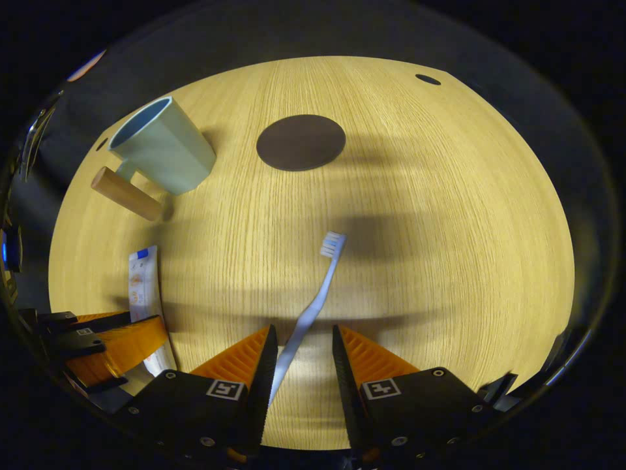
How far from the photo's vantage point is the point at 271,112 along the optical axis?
209 mm

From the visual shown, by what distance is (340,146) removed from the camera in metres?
0.179

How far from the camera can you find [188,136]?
13.3cm

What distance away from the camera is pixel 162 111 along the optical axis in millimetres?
95

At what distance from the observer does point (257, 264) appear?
0.487 feet

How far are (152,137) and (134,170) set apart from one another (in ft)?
0.111

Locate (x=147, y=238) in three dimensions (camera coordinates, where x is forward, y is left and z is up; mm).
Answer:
(166, 172, -3)

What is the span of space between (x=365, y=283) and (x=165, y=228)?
188 millimetres

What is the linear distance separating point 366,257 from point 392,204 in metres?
0.053

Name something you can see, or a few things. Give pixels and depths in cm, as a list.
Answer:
- toothbrush (313, 307): 13.4 cm

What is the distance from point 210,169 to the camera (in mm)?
179

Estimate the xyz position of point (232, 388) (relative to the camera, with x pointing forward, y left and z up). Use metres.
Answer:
(0.057, 0.032, -0.070)

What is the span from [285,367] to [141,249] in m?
0.189

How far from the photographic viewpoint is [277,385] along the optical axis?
11.8cm

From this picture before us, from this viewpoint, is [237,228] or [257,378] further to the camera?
[237,228]

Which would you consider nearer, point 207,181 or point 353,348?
point 353,348

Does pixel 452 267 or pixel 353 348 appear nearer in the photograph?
pixel 353 348

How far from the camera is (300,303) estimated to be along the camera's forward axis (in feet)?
0.452
